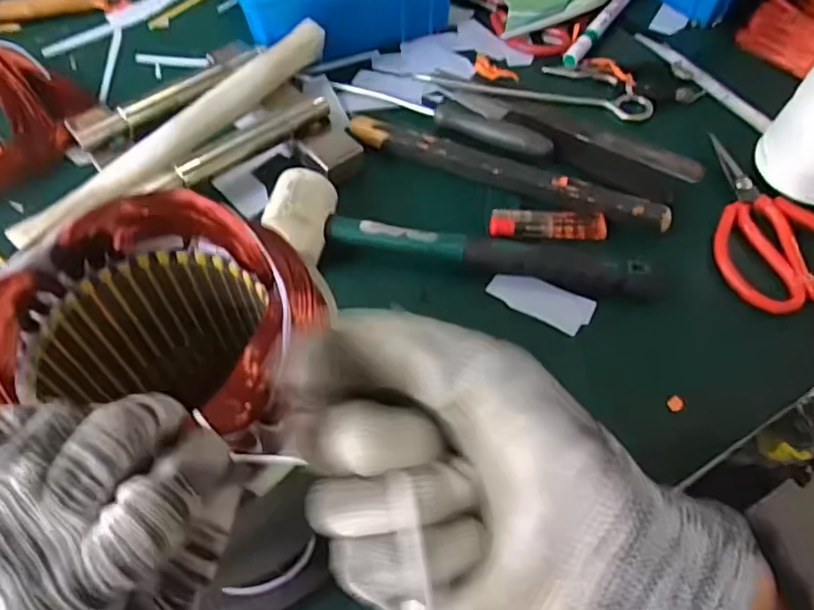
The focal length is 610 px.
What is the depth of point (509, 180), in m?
0.480
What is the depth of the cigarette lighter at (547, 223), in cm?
46.4
